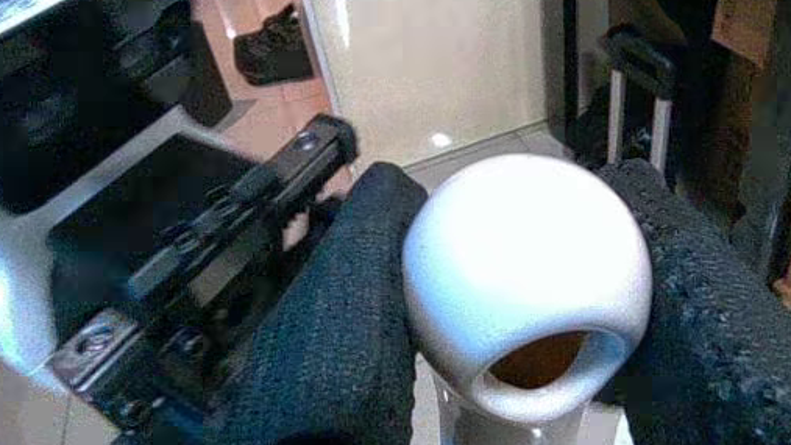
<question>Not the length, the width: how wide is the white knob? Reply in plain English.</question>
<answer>Looks like 3.1 cm.</answer>
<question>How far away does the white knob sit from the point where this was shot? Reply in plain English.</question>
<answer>Roughly 6.6 cm.</answer>
